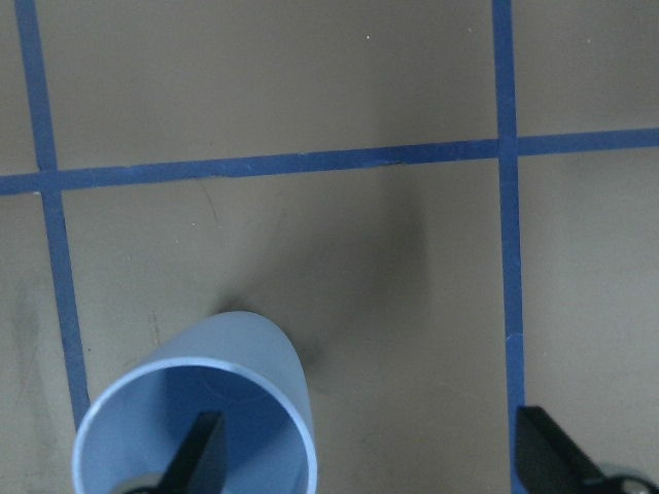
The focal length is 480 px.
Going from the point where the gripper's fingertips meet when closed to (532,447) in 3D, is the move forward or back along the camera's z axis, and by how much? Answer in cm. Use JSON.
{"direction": "back", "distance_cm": 2.7}

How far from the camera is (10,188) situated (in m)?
0.238

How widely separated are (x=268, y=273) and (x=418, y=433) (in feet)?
0.400

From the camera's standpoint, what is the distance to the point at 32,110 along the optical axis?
0.767ft

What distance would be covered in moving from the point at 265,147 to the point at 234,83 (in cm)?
3.4

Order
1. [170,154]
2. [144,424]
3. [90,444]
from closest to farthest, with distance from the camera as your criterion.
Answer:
[90,444]
[144,424]
[170,154]

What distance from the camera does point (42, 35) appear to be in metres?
0.229

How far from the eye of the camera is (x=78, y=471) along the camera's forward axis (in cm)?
15.1

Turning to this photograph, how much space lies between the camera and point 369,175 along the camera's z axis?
0.244 metres

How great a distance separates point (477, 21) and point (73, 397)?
0.286 m

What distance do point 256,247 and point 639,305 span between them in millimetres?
210

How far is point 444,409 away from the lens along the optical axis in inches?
10.32

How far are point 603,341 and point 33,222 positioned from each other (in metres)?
0.308

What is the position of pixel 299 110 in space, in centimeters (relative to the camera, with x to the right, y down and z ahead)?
(-1.8, -6.7, 23.9)

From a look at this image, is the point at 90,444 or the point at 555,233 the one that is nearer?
the point at 90,444

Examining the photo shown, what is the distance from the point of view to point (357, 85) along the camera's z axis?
0.781 feet

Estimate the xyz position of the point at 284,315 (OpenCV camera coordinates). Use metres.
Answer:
(-0.027, 0.038, 0.252)

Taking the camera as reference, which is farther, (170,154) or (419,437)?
(419,437)

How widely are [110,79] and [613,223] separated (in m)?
0.268

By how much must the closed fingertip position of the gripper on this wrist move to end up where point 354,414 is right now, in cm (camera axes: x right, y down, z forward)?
(0.0, 3.3, 10.1)

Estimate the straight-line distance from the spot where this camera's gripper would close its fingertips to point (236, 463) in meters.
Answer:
0.090

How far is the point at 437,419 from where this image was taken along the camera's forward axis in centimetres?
26.3

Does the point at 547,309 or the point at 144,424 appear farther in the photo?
the point at 547,309

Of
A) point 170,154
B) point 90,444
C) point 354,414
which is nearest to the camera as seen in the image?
point 90,444

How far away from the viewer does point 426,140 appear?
243 mm

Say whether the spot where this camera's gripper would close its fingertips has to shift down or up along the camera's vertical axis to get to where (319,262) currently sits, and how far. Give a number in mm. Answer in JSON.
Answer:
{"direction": "up", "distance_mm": 50}

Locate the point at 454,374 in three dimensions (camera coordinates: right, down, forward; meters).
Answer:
(0.065, 0.071, 0.260)
